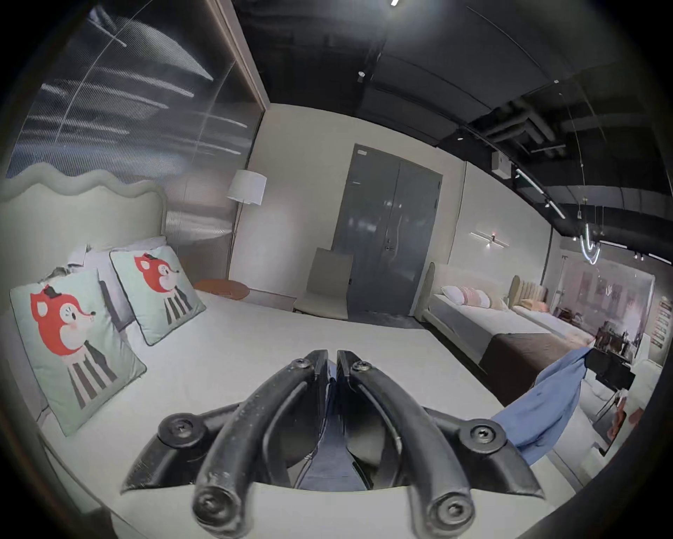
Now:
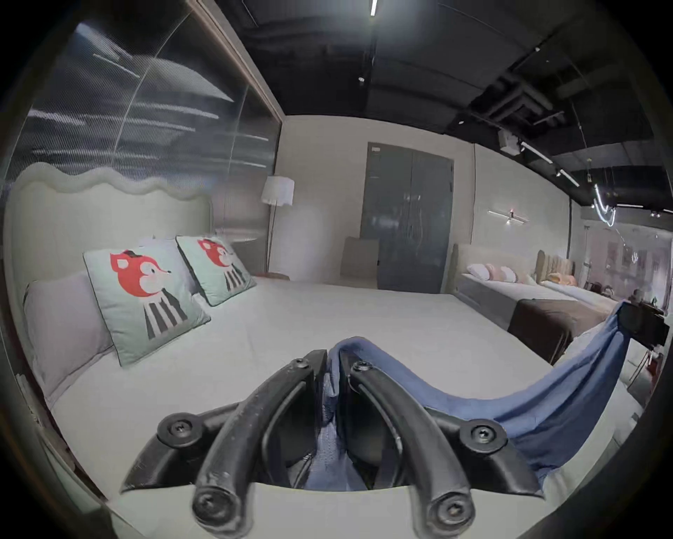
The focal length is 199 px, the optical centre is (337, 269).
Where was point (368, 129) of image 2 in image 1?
[358, 130]
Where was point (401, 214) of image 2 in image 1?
[379, 222]
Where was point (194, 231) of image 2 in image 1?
[138, 235]
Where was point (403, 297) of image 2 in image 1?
[376, 335]
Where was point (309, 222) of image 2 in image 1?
[278, 223]
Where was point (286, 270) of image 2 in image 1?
[247, 276]
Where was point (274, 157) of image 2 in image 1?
[250, 146]
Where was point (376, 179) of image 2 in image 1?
[358, 185]
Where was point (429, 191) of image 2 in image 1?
[412, 204]
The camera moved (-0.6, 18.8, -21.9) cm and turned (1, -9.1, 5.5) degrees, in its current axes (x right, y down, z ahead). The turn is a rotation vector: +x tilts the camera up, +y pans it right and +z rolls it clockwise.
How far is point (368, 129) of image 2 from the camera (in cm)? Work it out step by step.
Match in image 1: (358, 130)
Lens distortion: too large to triangulate
Depth ~ 259.6 cm
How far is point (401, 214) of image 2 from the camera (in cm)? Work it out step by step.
Match in image 1: (379, 222)
Lens distortion: small
With the camera's turn undone = (379, 222) rotated by (-1, 9.1, -5.5) degrees = (408, 218)
Shift in x = 408 - 401 = 7 px, too small to triangulate
Depth ~ 284.6 cm
